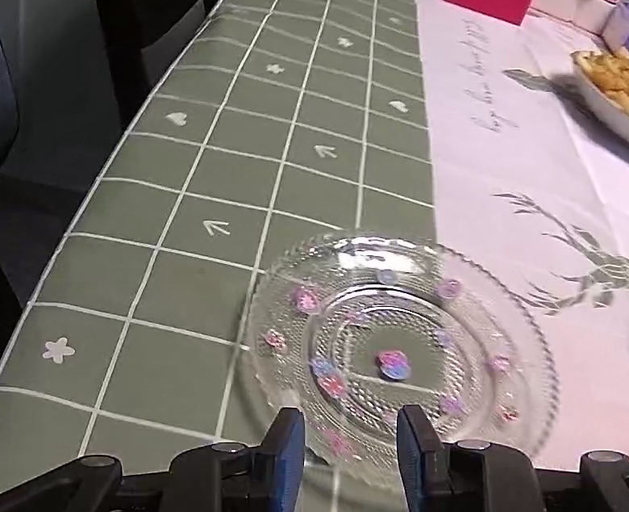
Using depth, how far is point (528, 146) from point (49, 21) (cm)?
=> They're about 92.5 cm apart.
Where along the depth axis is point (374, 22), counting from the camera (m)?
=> It's 0.578 m away.
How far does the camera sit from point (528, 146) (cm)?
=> Maybe 46.8 cm.
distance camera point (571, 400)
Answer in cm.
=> It's roughly 28.4 cm from the lens.
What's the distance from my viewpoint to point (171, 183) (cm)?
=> The camera is 32.9 cm from point (171, 183).
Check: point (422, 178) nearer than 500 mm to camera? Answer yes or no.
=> yes
